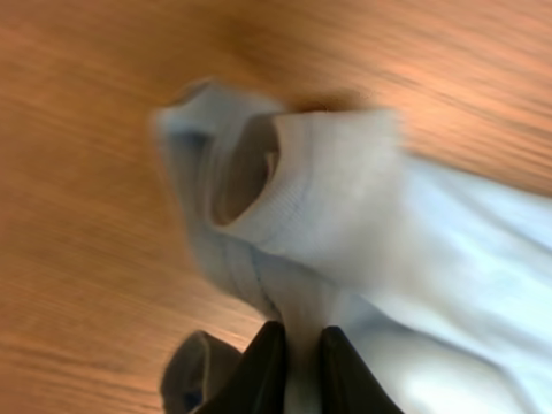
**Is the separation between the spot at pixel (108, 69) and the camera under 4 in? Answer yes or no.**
no

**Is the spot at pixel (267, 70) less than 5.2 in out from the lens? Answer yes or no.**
no

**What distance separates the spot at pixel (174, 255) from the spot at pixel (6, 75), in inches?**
4.5 in

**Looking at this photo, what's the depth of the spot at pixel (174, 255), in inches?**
7.9 in

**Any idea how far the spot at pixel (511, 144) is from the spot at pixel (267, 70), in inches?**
4.6 in

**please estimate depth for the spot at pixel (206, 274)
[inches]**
7.9 in

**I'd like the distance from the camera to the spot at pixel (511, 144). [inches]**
6.5 in

